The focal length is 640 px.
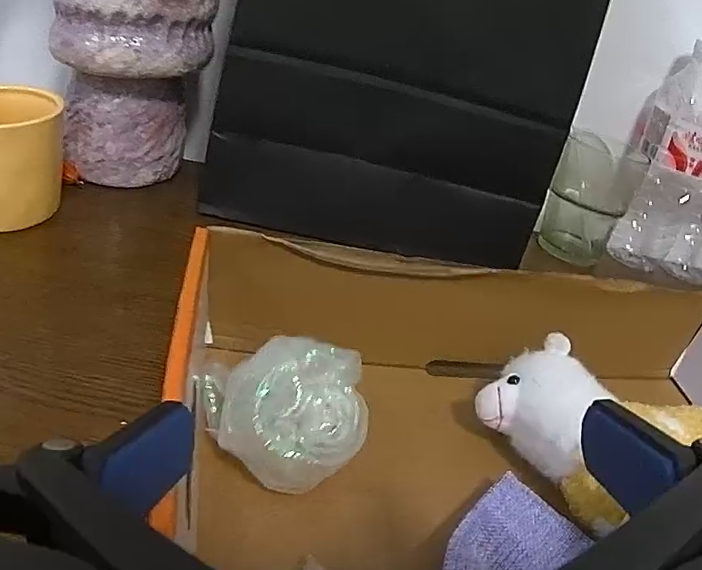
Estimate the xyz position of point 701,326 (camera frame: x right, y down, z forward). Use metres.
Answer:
(0.235, 0.030, 0.382)

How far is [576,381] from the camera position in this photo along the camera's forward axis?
29.4 cm

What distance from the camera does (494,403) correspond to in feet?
0.994

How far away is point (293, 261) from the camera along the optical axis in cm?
32.0

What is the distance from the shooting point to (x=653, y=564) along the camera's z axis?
0.063 meters

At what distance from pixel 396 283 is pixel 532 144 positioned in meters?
0.185

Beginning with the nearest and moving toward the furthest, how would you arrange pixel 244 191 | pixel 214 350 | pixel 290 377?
1. pixel 290 377
2. pixel 214 350
3. pixel 244 191

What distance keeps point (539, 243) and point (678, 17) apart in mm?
255

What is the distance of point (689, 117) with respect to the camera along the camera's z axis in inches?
19.48

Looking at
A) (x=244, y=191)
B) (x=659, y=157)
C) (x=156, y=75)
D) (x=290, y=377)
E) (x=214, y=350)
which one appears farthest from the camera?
(x=659, y=157)

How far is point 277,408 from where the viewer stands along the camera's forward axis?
24.2 cm

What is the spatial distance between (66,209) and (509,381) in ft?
1.084

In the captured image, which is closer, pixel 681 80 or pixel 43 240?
pixel 43 240

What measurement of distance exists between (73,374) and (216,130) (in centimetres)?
21.9

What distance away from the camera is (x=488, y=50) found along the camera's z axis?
0.414 meters

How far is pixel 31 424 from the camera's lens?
0.857ft

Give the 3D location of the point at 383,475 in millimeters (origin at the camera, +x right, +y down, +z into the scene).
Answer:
(14, 89, 288)

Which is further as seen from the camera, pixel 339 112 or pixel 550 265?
pixel 550 265

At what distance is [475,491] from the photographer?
0.288 metres

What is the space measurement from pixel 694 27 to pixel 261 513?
0.549m

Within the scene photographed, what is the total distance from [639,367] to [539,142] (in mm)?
176

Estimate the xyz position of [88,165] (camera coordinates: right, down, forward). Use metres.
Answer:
(-0.208, -0.092, 0.465)
